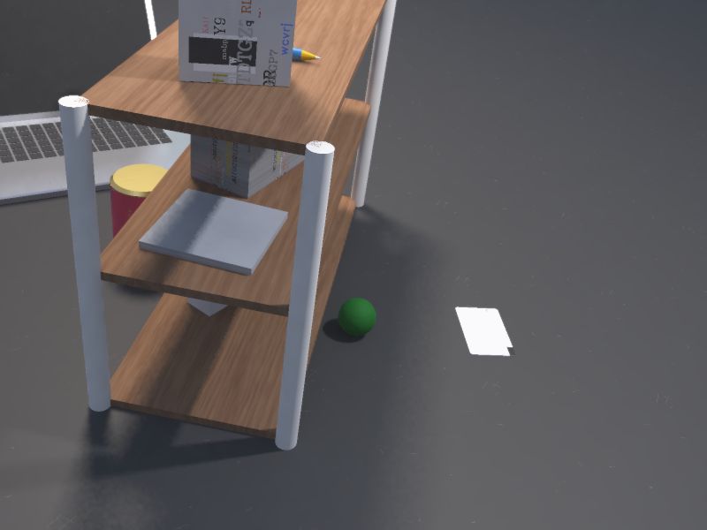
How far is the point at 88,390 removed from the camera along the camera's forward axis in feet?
2.238

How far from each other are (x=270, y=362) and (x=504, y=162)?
2.193ft

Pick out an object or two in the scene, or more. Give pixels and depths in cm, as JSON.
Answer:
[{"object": "tile", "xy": [215, 231], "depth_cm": 67.1}, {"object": "card", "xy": [484, 331], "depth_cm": 87.0}]

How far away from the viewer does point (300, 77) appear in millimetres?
627

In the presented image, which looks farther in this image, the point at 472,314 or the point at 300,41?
the point at 472,314

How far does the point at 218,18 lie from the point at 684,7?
2356mm

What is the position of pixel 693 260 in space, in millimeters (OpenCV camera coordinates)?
(498, -7, 1077)

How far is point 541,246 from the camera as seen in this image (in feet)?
3.446

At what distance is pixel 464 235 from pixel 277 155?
376 mm

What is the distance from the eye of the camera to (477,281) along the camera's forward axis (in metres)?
0.957

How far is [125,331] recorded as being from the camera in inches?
31.05

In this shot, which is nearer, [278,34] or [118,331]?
[278,34]

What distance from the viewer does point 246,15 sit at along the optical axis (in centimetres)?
56.4

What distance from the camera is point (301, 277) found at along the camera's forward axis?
57.3 centimetres

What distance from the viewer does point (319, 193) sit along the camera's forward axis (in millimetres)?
531

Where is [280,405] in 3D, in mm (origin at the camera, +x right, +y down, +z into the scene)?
(-65, 125, 658)

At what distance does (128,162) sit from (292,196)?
417 mm
